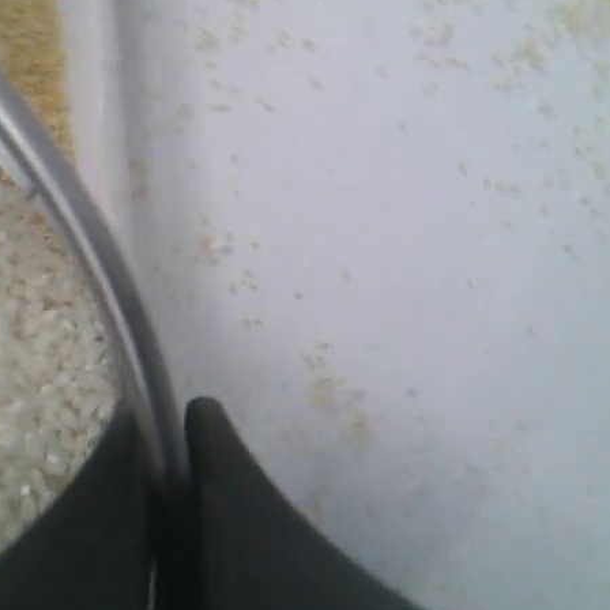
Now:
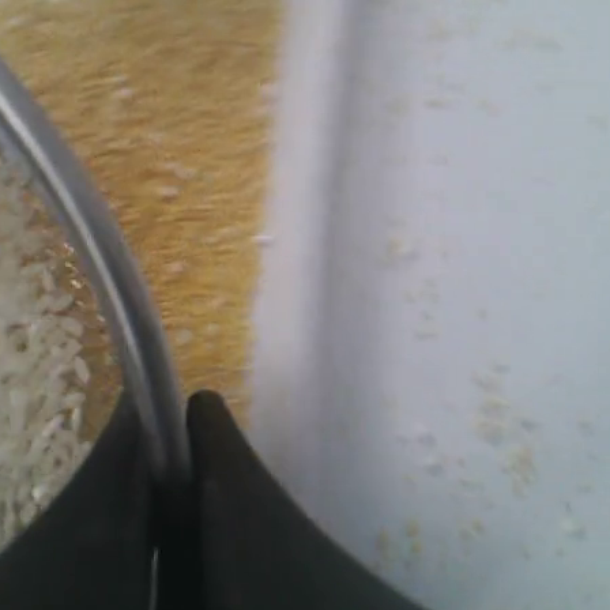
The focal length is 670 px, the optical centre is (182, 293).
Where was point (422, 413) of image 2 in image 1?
[260, 395]
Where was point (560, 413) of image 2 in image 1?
[384, 380]
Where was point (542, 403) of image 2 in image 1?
[368, 373]
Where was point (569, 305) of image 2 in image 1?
[382, 278]
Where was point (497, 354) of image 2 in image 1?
[323, 331]
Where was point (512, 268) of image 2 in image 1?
[327, 248]
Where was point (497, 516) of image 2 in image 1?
[339, 485]
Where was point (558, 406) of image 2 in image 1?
[383, 374]
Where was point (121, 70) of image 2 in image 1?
out of view
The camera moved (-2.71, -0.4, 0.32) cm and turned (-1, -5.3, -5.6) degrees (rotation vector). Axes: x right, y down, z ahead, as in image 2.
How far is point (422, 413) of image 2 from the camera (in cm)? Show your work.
Same point in image 1: (260, 395)
Lens distortion: small
With the camera's turn undone = (260, 395) rotated by (1, 5.3, 5.6) degrees = (313, 395)
Disparity in x = 313 - 422 = -109 px
Pixels from centre = 313 - 182 = 131 px
Depth = (focal length * move right - pixels from centre * move ahead) / disparity = (670 * (-2.71) - 131 * 0.32) / (-109) = (-1815.7 - 41.92) / (-109) = -1857.62 / (-109) = 17.0 cm
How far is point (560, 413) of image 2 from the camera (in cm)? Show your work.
Same point in image 1: (384, 380)
Lens distortion: small
With the camera's turn undone = (384, 380) rotated by (1, 5.3, 5.6) degrees = (444, 394)
Disparity in x = 444 - 560 = -116 px
Pixels from centre = 444 - 182 = 262 px
Depth = (focal length * move right - pixels from centre * move ahead) / disparity = (670 * (-2.71) - 262 * 0.32) / (-116) = (-1815.7 - 83.84) / (-116) = -1899.54 / (-116) = 16.4 cm
